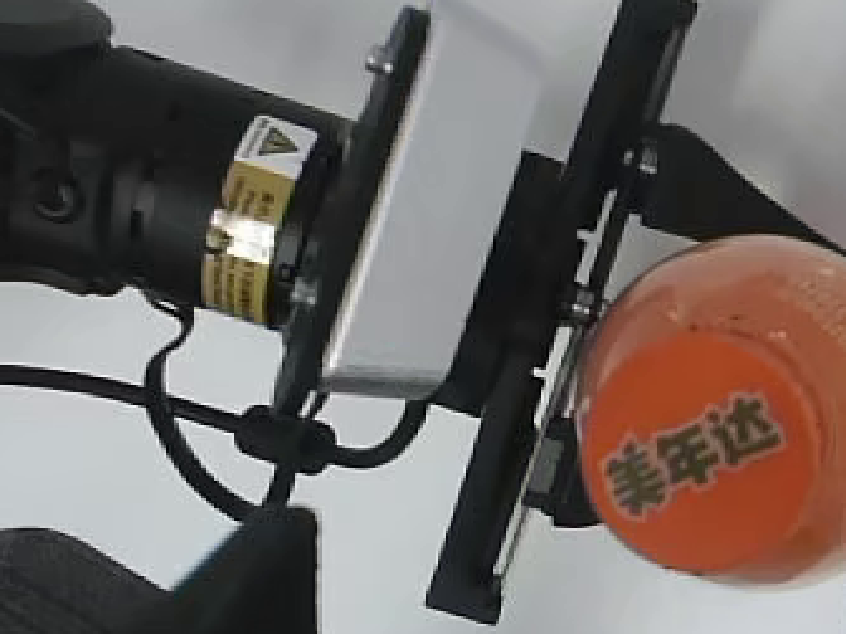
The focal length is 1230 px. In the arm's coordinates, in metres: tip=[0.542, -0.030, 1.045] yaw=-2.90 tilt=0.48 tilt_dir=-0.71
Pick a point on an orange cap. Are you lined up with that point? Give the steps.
Orange cap: at (701, 433)
Going straight down, the gripper lands at: (664, 528)
Offset right in the image ≈ 0.005 m
Offset up in the image ≈ 0.012 m
Image right, in the arm's axes = (cos(yaw), sin(yaw)) = (cos(-2.90), sin(-2.90)) = (-0.971, -0.239)
Image up, in the arm's axes = (-sin(yaw), cos(yaw)) = (0.239, -0.971)
Move = offset right × image right + offset up × image up = 0.005 × (-0.971, -0.239) + 0.012 × (0.239, -0.971) = (-0.002, -0.013) m
Goal = tip + move = (0.542, -0.030) + (-0.002, -0.013) = (0.540, -0.043) m
Distance to move = √((-0.002)² + (-0.013)²) = 0.013 m
Lined up (within 0.02 m)? 0.013 < 0.02, so yes
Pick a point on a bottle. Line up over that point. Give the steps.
Bottle: at (756, 393)
Going straight down, the gripper lands at: (664, 528)
Offset right in the image ≈ 0.011 m
Offset up in the image ≈ 0.017 m
Image right, in the arm's axes = (cos(yaw), sin(yaw)) = (cos(-2.90), sin(-2.90)) = (-0.971, -0.239)
Image up, in the arm's axes = (-sin(yaw), cos(yaw)) = (0.239, -0.971)
Move = offset right × image right + offset up × image up = 0.011 × (-0.971, -0.239) + 0.017 × (0.239, -0.971) = (-0.007, -0.019) m
Goal = tip + move = (0.542, -0.030) + (-0.007, -0.019) = (0.535, -0.049) m
Distance to move = √((-0.007)² + (-0.019)²) = 0.02025 m
Already lined up (within 0.02 m)? 0.02025 ≥ 0.02, so no
